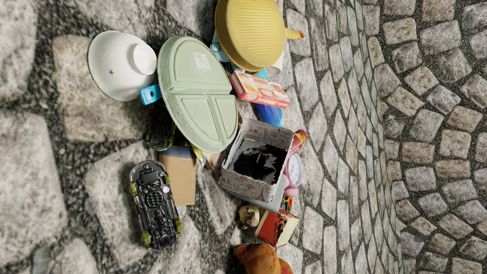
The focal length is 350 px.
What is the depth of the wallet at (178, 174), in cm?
66.4
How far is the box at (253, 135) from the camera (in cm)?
79.8
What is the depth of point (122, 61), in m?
0.54
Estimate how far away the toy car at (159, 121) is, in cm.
63.4
